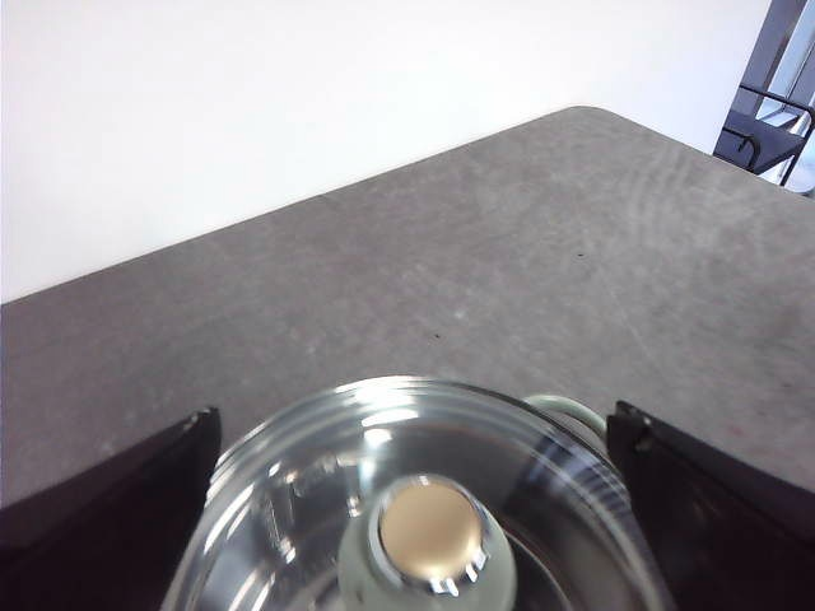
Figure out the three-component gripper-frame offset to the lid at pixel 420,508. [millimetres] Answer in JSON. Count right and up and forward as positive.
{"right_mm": 2, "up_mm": -84, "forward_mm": 73}
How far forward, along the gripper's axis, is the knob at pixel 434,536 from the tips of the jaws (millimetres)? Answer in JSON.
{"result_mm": 62}
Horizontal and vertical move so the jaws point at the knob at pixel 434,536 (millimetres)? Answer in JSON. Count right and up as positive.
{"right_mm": 7, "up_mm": -89}
